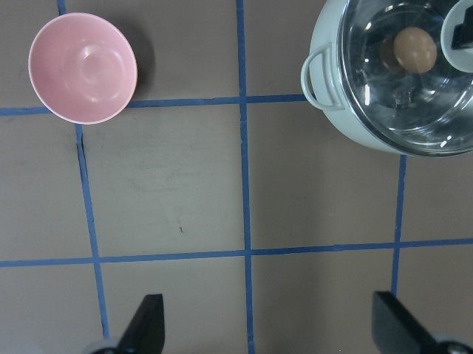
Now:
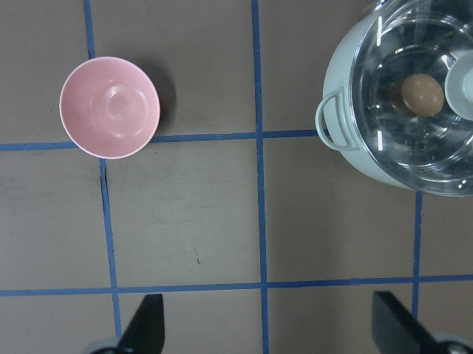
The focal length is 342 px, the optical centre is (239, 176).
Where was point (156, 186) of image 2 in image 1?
[136, 154]
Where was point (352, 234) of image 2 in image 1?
[337, 201]
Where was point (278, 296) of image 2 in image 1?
[261, 262]
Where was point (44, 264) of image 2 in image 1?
[22, 235]
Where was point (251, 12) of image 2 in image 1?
out of view
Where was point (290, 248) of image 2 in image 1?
[274, 216]
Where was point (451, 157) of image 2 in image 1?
[438, 120]
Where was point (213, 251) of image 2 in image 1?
[196, 220]
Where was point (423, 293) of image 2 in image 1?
[404, 258]
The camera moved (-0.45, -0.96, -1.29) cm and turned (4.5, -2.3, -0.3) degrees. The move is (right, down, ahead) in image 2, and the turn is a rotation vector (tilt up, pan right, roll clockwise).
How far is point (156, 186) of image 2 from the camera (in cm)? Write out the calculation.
Same point in image 1: (136, 154)
Lens distortion: small
Without the rotation = (136, 154) rotated by (-4.5, 2.3, 0.3) degrees = (151, 180)
Disparity in y = 180 − 186 = -6 px, too small to triangulate
Depth ≈ 52.5 cm
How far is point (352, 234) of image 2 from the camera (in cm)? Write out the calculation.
Same point in image 1: (337, 201)
Lens distortion: small
Without the rotation = (337, 201) rotated by (-4.5, 2.3, 0.3) degrees = (353, 229)
Disparity in y = 229 − 234 = -5 px, too small to triangulate
Depth ≈ 53.0 cm
